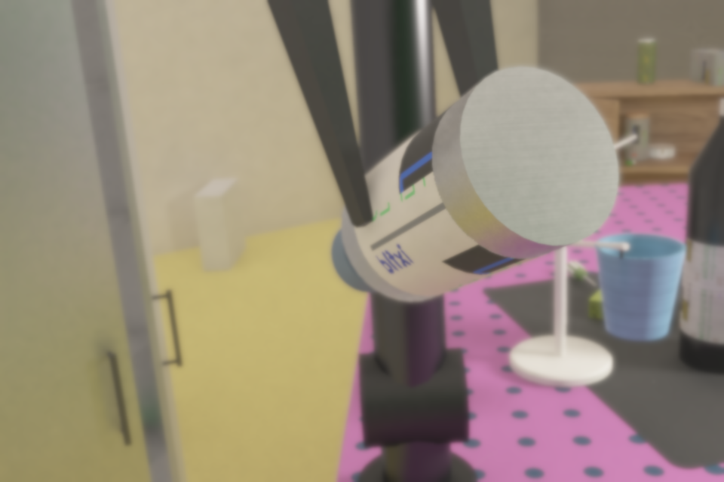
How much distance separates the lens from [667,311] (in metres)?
0.799

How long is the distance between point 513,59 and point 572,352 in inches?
174.73

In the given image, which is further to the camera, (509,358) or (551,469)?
(509,358)

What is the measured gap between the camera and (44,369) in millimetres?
1144

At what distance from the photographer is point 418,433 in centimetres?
64.7

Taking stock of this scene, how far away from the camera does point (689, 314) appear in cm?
92.1

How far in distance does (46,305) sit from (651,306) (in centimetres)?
81.3

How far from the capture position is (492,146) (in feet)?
0.659

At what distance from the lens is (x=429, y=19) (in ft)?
1.907

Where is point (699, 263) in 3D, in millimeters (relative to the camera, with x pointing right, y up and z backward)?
(382, -26, -893)

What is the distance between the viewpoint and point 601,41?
4702 mm

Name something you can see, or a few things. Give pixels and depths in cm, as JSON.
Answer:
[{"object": "bottle", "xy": [483, 189], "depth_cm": 19.6}]

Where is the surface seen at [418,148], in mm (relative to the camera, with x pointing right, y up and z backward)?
(16, 26, -221)

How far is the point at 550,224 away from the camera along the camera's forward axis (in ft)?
0.662

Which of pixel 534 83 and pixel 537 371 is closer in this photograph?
pixel 534 83

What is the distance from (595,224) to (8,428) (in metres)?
1.126

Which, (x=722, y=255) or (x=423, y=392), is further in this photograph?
(x=722, y=255)

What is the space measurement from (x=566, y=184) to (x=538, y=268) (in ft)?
3.686
